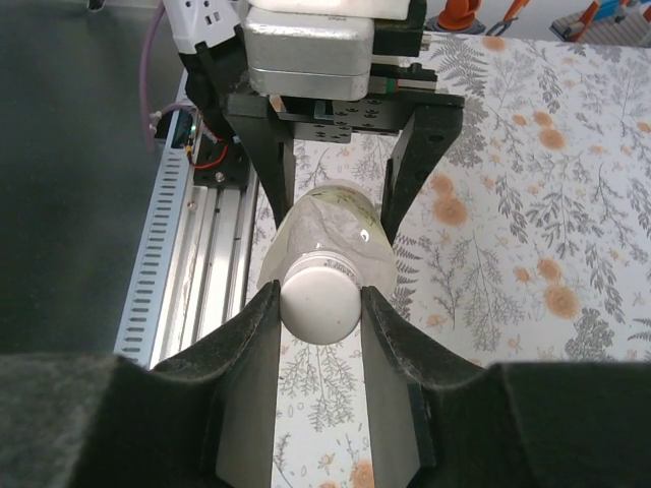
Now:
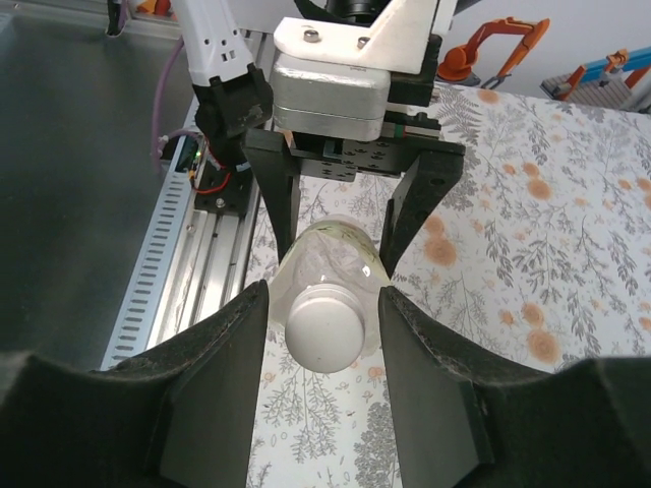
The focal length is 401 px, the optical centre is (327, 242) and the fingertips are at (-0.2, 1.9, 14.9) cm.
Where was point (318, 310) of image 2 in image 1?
[313, 280]
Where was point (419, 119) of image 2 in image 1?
[413, 71]
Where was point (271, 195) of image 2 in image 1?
[261, 164]
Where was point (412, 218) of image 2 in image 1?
[412, 178]
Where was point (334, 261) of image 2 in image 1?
[330, 228]
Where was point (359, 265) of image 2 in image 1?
[358, 231]
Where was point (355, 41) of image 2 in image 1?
out of view
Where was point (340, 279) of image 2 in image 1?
[336, 245]
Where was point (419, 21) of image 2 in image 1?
out of view
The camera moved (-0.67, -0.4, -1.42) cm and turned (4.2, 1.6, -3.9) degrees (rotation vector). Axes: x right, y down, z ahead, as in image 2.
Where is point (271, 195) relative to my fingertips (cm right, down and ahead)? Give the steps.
Same point in image 1: (261, 164)
Lens distortion: small
Without the rotation = (261, 164) rotated by (-4.2, -1.6, 3.9) degrees = (255, 189)
Parallax in x = 255 − 271 = -16 px
Pixels from centre = 255 − 327 = -72 px
Depth = (focal length × move right − pixels from centre × move ahead) / parallax = (401 × (-0.67) − (-72) × (-1.42)) / (-16) = (-268.67 − 102.24) / (-16) = -370.91 / (-16) = 23.2 cm
Right of the camera = (x − centre x) × depth / focal length = (271 − 327) × 23.2 / 401 = -3.2 cm
Down from the camera = (y − centre y) × depth / focal length = (195 − 242) × 23.2 / 401 = -2.7 cm
Offset = (right, down, depth) − fingertips = (-3.2, -2.7, 23.2) − (-0.2, 1.9, 14.9) = (-3.0, -4.6, 8.3) cm
Between the fingers? no
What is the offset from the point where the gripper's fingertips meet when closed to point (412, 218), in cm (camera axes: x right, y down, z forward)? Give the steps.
Same point in image 1: (412, 178)
Lens distortion: small
Without the rotation = (412, 178) rotated by (-4.2, -1.6, 3.9) degrees = (403, 214)
Parallax in x = 403 − 412 = -9 px, too small to triangulate
Estimated depth ≈ 23.1 cm
Right of the camera = (x − centre x) × depth / focal length = (412 − 327) × 23.1 / 401 = 4.9 cm
Down from the camera = (y − centre y) × depth / focal length = (218 − 242) × 23.1 / 401 = -1.4 cm
Offset = (right, down, depth) − fingertips = (4.9, -1.4, 23.1) − (-0.2, 1.9, 14.9) = (5.1, -3.3, 8.2) cm
Between the fingers? no
